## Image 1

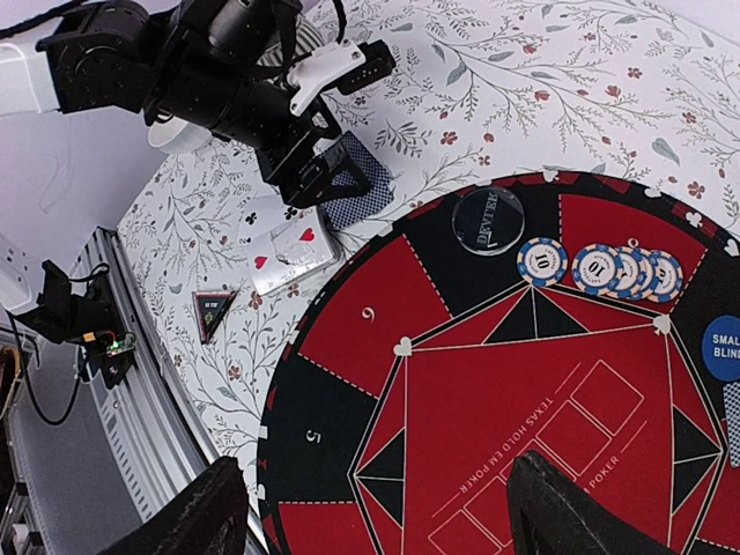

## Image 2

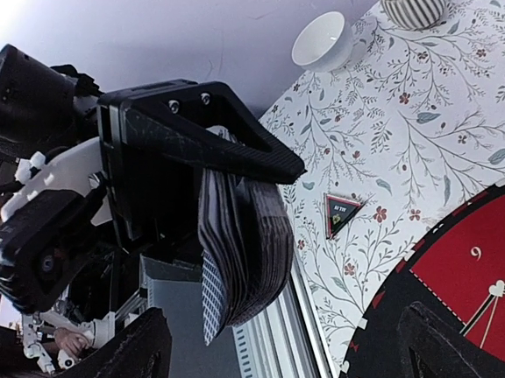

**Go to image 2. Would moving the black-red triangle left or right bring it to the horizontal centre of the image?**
left

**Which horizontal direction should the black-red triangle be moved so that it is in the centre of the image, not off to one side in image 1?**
right

